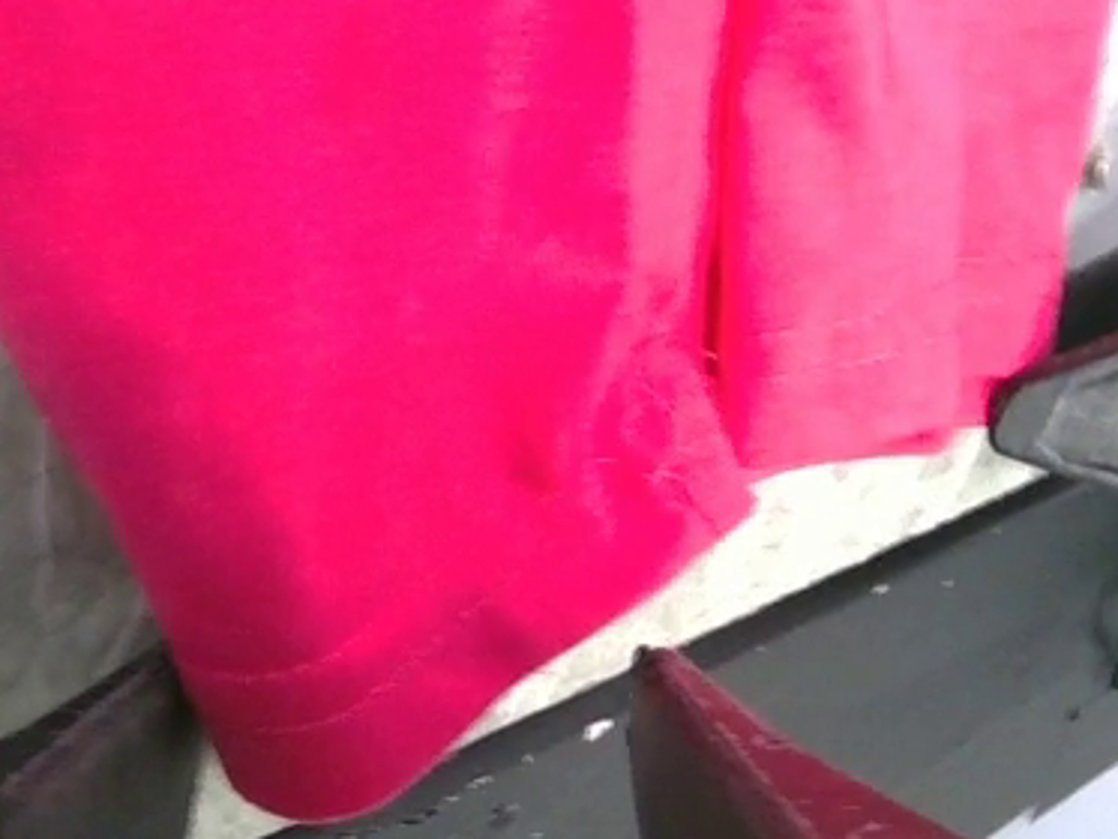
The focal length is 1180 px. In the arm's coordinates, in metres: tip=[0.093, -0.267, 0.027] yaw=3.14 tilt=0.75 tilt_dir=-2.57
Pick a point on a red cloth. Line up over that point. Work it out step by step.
Red cloth: at (451, 187)
Spot straight below the gripper: (410, 665)
Offset right in the image ~ 0.010 m
Offset up in the image ~ 0.058 m
Image right, in the arm's axes = (cos(yaw), sin(yaw)) = (cos(3.14), sin(3.14)) = (-1.000, 0.002)
Image up, in the arm's axes = (-sin(yaw), cos(yaw)) = (-0.002, -1.000)
Move = offset right * image right + offset up * image up = 0.010 * (-1.000, 0.002) + 0.058 * (-0.002, -1.000) = (-0.010, -0.058) m
Goal = tip + move = (0.093, -0.267) + (-0.010, -0.058) = (0.083, -0.325) m
Length of the move = sqrt((-0.010)**2 + (-0.058)**2) = 0.059 m
Lined up before the move (within 0.02 m)? 0.059 >= 0.02, so no
